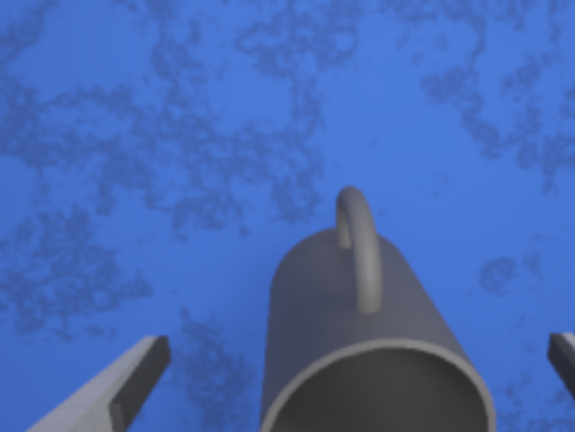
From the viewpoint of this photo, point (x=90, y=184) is 10 inches away.
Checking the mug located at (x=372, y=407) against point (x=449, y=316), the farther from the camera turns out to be point (x=449, y=316).
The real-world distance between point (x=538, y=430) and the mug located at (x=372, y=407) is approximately 6 inches.
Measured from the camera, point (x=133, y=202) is 10 inches away.
